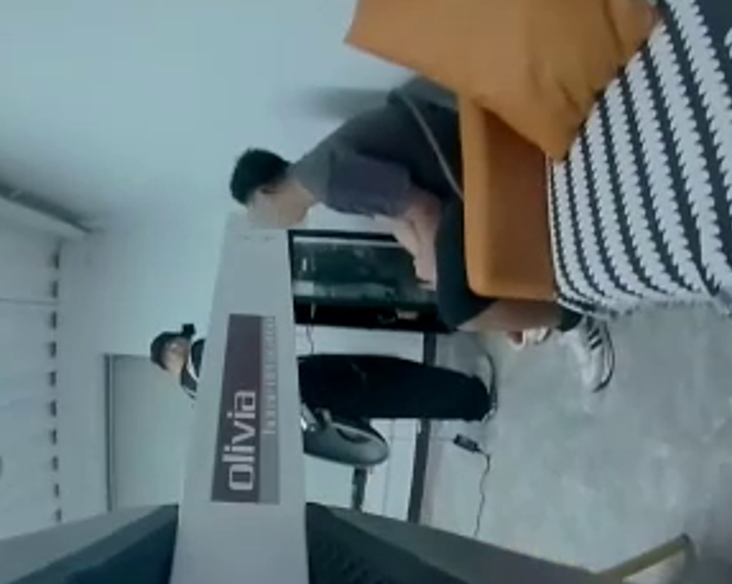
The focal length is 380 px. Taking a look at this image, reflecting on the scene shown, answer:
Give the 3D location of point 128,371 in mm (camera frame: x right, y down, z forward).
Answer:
(-2020, 686, 2856)

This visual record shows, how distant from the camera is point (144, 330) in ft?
8.912

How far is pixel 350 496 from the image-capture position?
3.008 metres

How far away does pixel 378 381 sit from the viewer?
5.985 ft

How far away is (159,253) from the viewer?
9.052 feet

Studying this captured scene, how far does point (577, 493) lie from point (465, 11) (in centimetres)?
141.4

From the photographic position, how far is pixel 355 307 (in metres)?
2.191

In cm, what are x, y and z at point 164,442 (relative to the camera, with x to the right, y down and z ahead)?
(-167.2, 130.9, 283.7)

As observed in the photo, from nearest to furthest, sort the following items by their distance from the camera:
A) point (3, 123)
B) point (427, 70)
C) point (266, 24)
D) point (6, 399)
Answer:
point (427, 70) < point (266, 24) < point (3, 123) < point (6, 399)

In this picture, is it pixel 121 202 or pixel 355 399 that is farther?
pixel 121 202

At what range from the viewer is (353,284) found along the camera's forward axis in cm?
216.0

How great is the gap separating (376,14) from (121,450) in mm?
3575

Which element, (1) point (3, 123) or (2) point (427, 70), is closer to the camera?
(2) point (427, 70)

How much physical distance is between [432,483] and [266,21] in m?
2.892

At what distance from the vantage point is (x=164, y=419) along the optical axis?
112.54 inches

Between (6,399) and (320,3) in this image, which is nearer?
(320,3)

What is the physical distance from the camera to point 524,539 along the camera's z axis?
1469 mm

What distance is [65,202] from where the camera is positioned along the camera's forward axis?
229.8 centimetres

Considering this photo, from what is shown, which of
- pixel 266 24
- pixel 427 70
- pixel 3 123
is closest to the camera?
pixel 427 70

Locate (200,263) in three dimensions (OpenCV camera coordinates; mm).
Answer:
(-1256, -232, 2778)

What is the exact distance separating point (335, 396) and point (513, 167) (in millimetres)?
1219

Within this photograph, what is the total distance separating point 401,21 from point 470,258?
0.540m

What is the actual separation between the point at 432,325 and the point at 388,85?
1.602 metres
